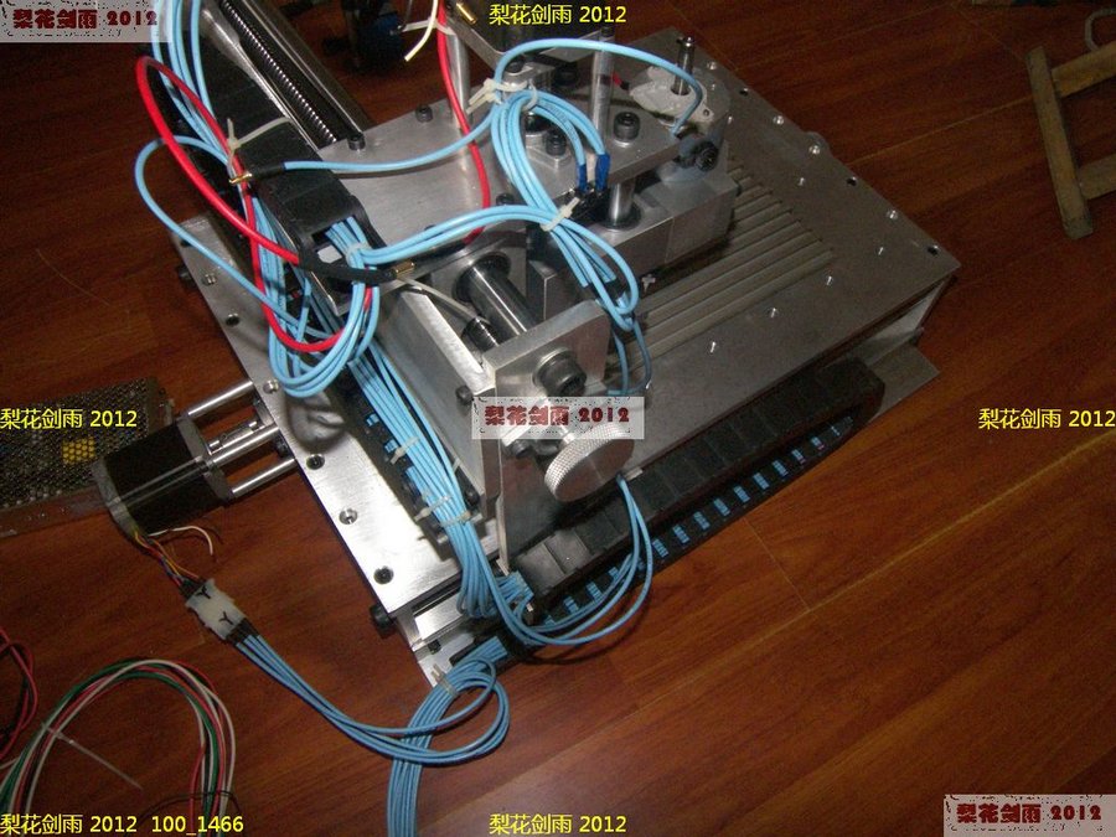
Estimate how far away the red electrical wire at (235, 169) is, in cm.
36.8
